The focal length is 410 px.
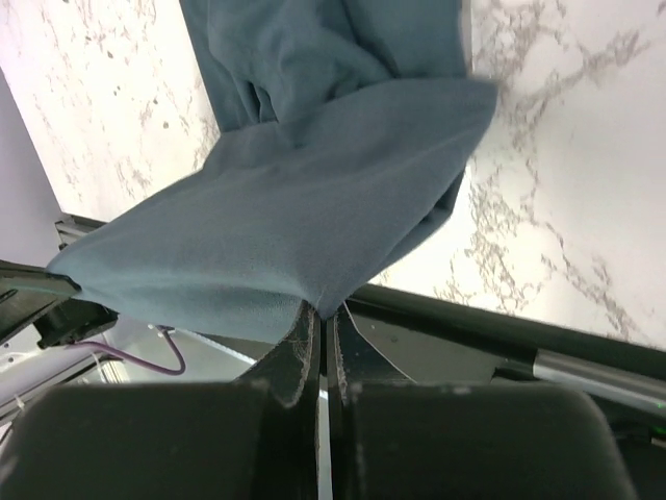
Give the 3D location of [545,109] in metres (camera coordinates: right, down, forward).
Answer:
(0.116, -0.076, 0.217)

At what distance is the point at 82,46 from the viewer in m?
0.47

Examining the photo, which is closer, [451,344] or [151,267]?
[151,267]

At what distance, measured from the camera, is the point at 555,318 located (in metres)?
0.26

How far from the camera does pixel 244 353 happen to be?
0.52 m

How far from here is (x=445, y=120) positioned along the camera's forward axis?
8.76 inches

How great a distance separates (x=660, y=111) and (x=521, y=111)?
0.200 ft

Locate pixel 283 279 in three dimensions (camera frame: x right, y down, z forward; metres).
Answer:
(-0.017, 0.011, 0.150)

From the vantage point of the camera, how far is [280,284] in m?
0.15

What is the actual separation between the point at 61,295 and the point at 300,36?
0.23 metres

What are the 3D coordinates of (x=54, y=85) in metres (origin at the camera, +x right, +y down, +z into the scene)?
(-0.377, -0.225, 0.549)

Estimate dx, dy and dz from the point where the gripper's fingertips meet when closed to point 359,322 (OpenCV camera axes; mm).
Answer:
(28, 44, 223)

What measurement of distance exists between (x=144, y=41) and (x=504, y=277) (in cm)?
39.5

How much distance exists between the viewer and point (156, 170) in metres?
0.48

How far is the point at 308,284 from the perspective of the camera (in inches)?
5.45

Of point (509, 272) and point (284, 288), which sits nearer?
point (284, 288)

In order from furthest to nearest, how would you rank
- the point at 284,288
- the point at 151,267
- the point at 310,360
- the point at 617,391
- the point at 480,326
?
1. the point at 480,326
2. the point at 617,391
3. the point at 151,267
4. the point at 284,288
5. the point at 310,360

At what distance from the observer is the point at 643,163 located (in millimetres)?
201

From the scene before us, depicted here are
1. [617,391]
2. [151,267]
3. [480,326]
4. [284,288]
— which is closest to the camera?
[284,288]

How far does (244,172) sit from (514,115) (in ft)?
0.60

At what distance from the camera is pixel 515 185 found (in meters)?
0.24

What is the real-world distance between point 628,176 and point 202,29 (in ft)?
1.05

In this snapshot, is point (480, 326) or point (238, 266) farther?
point (480, 326)

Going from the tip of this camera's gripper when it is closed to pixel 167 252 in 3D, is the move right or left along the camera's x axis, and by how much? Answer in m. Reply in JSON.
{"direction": "left", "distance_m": 0.083}

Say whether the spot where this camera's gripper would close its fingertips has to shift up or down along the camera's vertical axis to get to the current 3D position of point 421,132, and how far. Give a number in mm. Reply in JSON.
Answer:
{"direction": "up", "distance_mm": 86}

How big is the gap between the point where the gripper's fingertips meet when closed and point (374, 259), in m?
0.03

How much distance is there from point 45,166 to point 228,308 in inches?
27.21
